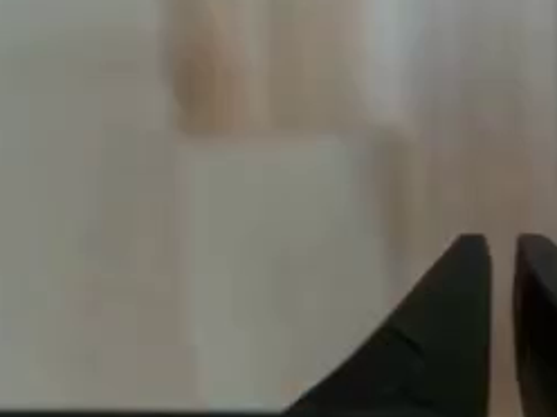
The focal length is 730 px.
camera distance: the spot at <165, 184> less than the spot at <457, 297>? Reply YES or NO.
NO
depth of the spot at <203, 272>
In cm, please.
about 14.6 centimeters
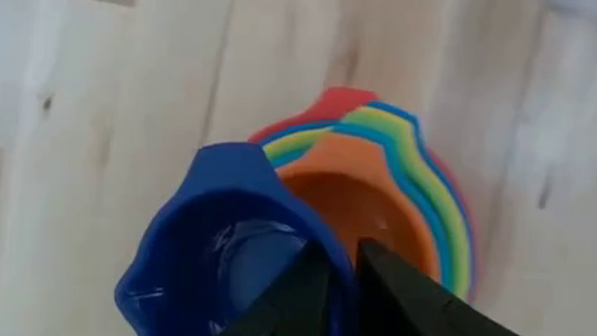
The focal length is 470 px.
camera distance: the spot at <128, 296> less than the spot at <215, 33>? Reply YES or NO.
YES
depth of the spot at <59, 93>
In cm, please.
about 20.4 centimeters
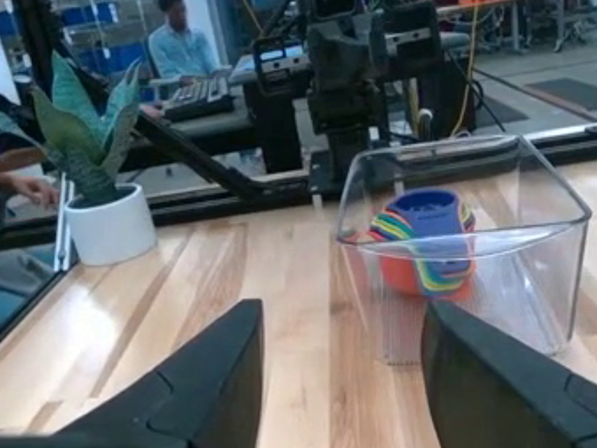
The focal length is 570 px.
camera distance: the spot at <392, 255> less than the spot at <471, 406>? Reply YES or NO.
NO
depth of the spot at <522, 431>
In cm, please.
about 6.8 centimeters
